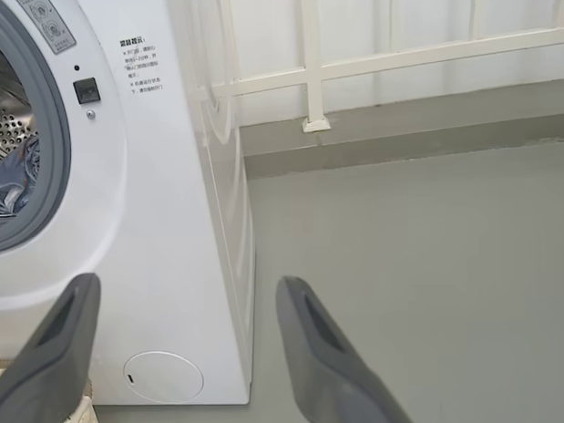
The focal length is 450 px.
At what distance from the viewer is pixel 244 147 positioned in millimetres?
1113

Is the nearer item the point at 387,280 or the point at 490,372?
the point at 490,372

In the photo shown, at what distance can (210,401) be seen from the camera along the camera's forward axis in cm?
55.6

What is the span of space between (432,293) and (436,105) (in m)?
0.640

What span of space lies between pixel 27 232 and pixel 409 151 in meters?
0.929

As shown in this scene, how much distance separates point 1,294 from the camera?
1.570 ft

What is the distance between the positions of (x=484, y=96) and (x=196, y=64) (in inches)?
40.57

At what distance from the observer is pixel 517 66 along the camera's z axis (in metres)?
1.240

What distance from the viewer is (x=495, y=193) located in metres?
1.011

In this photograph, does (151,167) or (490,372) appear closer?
(151,167)

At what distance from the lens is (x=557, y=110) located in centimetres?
113.7

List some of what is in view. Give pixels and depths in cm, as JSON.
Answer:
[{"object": "white railing", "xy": [412, 52], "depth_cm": 112.7}]

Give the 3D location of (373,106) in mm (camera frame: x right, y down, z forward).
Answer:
(233, -278, 1263)

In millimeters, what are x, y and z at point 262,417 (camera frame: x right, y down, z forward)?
(-24, 262, 569)

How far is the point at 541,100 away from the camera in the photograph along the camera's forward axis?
1.186m

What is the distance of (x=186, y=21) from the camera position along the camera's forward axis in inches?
14.52

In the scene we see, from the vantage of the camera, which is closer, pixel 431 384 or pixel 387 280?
pixel 431 384

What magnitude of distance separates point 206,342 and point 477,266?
503 mm
